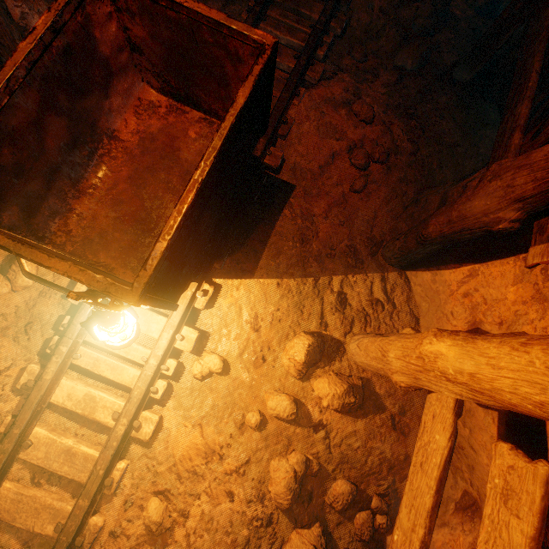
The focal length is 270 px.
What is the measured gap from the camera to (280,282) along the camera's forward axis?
2750 mm

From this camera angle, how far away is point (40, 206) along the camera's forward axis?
5.39ft

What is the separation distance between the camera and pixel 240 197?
2680mm

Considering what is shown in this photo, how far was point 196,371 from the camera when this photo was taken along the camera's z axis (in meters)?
2.50

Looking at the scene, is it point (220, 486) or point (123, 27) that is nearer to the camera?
point (123, 27)

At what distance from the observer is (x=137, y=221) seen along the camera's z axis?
1892 mm

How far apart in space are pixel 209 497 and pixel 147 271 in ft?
7.31

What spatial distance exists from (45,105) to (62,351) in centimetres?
181

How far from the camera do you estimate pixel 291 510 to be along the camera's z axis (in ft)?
7.91

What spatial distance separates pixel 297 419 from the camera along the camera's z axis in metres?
2.54

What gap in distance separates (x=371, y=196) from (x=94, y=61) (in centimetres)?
264

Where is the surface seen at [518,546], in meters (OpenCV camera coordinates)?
(0.98, 1.10, 1.11)

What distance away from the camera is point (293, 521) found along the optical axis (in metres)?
2.40

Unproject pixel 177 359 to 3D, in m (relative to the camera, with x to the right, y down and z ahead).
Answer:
(-0.89, 0.78, 2.52)

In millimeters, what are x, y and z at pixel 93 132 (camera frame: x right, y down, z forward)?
(-1179, -927, 1793)

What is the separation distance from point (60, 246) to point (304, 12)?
146 inches

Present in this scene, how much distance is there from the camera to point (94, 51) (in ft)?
5.14

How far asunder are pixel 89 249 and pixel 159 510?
208cm

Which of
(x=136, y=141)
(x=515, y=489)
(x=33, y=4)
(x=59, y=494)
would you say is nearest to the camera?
(x=515, y=489)

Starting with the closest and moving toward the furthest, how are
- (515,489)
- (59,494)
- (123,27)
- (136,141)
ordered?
(515,489) < (123,27) < (136,141) < (59,494)

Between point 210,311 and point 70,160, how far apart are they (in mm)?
1586

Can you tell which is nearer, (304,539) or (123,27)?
(123,27)
